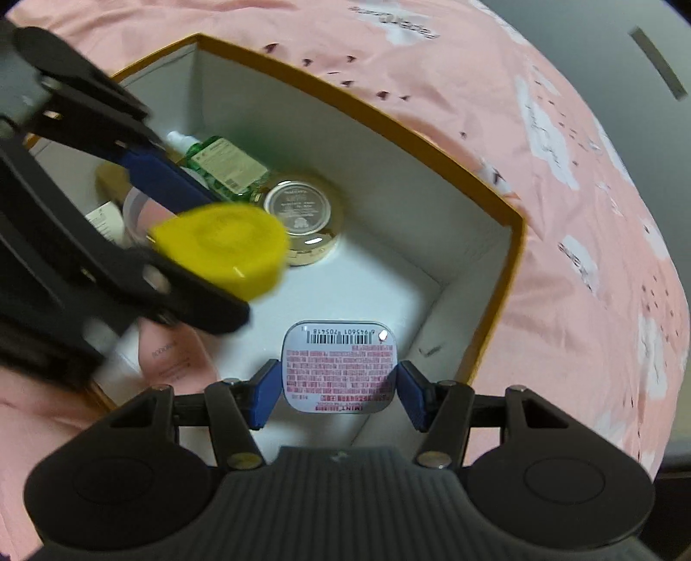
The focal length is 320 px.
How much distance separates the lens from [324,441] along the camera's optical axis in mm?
214

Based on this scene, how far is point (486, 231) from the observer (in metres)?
0.203

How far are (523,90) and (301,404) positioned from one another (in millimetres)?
628

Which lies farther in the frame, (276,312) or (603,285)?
(603,285)

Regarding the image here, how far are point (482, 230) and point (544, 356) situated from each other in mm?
109

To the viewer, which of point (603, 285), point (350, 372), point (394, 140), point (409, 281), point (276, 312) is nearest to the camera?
point (350, 372)

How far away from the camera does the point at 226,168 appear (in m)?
0.241

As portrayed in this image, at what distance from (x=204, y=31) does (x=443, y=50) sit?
1.133 ft

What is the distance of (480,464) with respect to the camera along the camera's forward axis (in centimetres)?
5.3

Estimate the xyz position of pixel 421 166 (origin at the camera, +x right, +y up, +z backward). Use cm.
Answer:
(5.3, 8.1, -19.6)

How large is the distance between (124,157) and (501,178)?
34.6 centimetres

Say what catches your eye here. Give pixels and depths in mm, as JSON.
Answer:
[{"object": "pink packet", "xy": [173, 354], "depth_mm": 173}, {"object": "small mint tin", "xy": [339, 367], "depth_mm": 131}]

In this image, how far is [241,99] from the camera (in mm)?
227

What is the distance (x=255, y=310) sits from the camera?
0.234 meters

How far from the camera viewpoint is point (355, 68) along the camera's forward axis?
0.328 m

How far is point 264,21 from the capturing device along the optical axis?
277mm

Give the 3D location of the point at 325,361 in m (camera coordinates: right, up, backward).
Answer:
(-0.006, -0.029, -0.132)

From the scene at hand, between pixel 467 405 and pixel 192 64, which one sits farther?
pixel 192 64
